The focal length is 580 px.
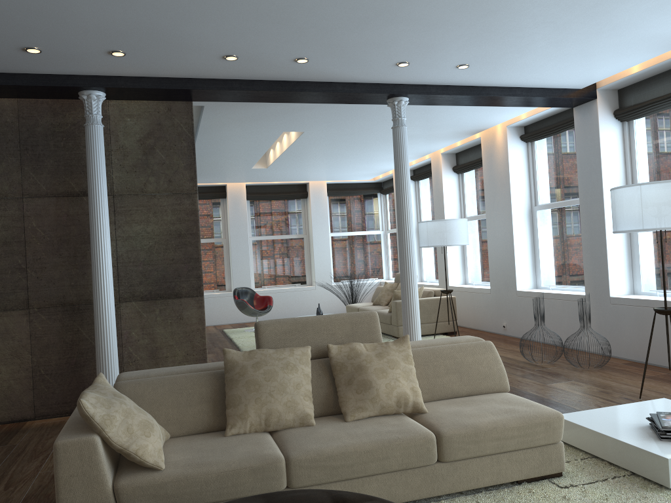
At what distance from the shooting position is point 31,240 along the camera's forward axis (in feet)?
17.2

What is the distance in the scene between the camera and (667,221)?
4.34 m

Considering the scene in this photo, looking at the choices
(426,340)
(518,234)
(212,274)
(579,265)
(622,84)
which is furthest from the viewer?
(212,274)

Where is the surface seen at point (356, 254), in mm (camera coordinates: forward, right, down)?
(13593, 498, 69)

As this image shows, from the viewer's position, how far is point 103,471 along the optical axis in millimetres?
2531

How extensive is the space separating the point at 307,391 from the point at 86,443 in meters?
1.18

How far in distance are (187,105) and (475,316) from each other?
18.9ft

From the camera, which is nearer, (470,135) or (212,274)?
(470,135)

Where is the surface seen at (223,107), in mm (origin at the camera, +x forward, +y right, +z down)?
(6293, -1217, -1565)

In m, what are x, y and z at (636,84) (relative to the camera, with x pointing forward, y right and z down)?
(6.31, 3.27, -1.82)

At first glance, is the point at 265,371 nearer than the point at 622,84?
Yes

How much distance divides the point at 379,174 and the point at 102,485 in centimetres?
1038

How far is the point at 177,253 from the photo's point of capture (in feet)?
18.4

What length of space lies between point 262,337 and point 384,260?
34.3 ft

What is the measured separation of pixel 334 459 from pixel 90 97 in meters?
3.95

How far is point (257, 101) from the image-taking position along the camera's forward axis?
5791mm

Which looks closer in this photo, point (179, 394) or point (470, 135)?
point (179, 394)

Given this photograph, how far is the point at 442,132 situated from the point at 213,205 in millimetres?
6115

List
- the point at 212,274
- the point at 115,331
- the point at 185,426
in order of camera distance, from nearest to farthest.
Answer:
the point at 185,426
the point at 115,331
the point at 212,274

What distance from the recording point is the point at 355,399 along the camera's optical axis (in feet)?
10.7

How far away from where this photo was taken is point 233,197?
12.5 meters

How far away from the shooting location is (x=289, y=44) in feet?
15.0

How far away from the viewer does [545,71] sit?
18.7ft
